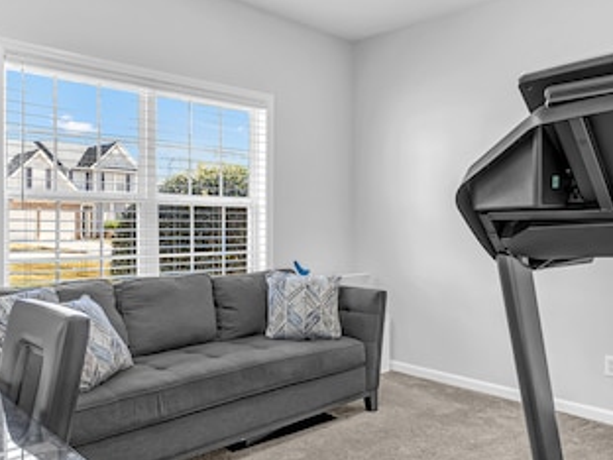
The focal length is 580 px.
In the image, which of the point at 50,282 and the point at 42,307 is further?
the point at 50,282

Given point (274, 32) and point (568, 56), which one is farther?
point (274, 32)

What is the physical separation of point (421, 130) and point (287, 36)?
4.16 feet

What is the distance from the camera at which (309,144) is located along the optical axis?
468 centimetres

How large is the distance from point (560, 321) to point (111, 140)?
3051mm

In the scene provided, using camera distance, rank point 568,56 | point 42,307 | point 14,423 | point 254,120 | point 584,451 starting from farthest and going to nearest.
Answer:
point 254,120 → point 568,56 → point 584,451 → point 42,307 → point 14,423

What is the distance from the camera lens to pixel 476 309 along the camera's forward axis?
13.6ft

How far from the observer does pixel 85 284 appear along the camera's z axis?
10.4 feet

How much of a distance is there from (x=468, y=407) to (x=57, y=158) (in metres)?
2.97

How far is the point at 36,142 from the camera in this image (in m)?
3.26

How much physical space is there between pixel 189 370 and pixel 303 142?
2.33 m

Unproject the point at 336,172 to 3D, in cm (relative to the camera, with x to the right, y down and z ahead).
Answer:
(25, -49, 490)

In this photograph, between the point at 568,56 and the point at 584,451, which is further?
the point at 568,56

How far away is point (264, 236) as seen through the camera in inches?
172

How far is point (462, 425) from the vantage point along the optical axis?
11.4ft

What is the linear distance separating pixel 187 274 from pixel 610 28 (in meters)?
3.00

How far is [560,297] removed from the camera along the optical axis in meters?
3.73

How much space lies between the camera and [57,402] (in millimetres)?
1467

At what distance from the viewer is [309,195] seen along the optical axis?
467 cm

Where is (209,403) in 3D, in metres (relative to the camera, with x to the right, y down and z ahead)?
(-0.48, 0.85, 2.84)

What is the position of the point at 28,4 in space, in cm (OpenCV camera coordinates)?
(-151, -122, 313)

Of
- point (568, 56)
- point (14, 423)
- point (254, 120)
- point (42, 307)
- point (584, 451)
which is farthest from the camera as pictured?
point (254, 120)

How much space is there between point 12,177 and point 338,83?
2748 millimetres
